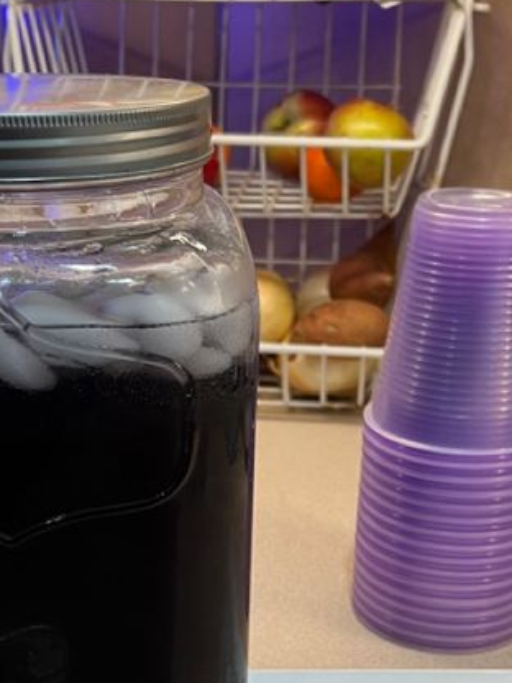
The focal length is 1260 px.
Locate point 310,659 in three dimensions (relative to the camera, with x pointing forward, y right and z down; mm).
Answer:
(672, 30, 172)

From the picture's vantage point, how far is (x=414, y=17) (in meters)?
1.15

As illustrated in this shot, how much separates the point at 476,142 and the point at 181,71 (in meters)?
0.32

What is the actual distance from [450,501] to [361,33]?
24.0 inches

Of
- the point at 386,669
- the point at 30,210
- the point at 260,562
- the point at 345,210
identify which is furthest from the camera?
the point at 345,210

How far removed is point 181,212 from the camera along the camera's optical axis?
1.62 feet

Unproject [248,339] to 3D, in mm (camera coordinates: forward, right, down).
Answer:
(493, -3, -1)

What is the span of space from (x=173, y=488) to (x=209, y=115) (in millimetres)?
139

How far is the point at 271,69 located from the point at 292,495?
1.74 feet

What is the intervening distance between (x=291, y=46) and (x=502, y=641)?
0.70m

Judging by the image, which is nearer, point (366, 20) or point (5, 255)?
point (5, 255)

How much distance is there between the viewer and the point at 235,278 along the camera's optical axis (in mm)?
486

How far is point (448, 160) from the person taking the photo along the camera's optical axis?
3.85 ft

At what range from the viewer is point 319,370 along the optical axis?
1011mm

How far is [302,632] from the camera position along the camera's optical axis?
699mm

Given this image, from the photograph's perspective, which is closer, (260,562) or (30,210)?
(30,210)

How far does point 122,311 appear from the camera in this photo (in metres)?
0.44

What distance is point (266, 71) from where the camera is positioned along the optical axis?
127cm

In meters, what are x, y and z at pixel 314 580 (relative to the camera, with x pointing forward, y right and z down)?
(0.76, 0.04, 0.15)

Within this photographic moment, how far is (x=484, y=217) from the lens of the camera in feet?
2.06

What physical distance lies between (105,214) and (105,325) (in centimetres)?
5

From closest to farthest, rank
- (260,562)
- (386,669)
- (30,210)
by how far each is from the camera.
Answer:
(30,210), (386,669), (260,562)
